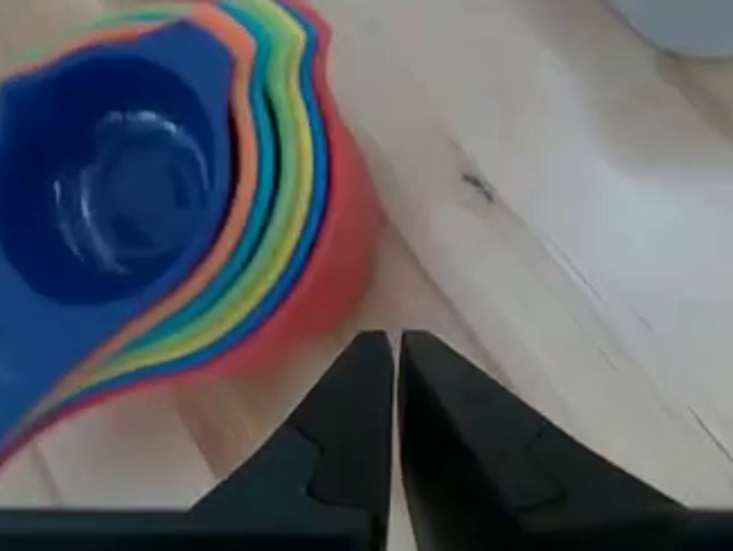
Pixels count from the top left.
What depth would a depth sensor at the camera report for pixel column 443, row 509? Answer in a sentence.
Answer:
Seen from the camera, pixel column 443, row 509 lies at a depth of 8.1 centimetres.
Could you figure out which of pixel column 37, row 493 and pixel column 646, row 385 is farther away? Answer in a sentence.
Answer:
Of pixel column 37, row 493 and pixel column 646, row 385, the more distant from the viewpoint is pixel column 37, row 493.
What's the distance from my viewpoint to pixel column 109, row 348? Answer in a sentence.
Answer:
The distance between the lens and pixel column 109, row 348 is 13.3 centimetres.
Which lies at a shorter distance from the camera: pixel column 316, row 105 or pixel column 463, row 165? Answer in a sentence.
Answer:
Between pixel column 316, row 105 and pixel column 463, row 165, the one closer to the camera is pixel column 316, row 105.
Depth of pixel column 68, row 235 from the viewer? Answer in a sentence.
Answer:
Looking through the camera, pixel column 68, row 235 is about 14.6 centimetres away.
